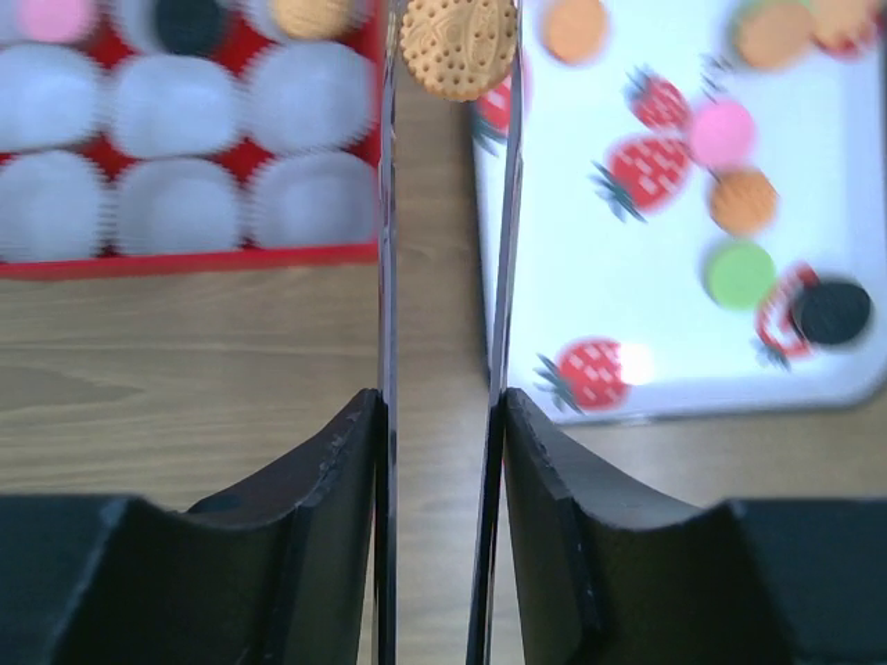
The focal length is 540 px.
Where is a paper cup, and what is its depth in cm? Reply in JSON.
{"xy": [180, 207], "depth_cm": 32.6}
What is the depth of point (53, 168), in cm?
32.6
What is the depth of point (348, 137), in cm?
33.3
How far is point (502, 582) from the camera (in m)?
0.357
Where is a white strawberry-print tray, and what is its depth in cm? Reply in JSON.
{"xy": [620, 335], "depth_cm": 34.9}
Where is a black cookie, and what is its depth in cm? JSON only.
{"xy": [833, 311], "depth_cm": 34.3}
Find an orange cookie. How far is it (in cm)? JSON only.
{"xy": [458, 42], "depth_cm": 15.6}
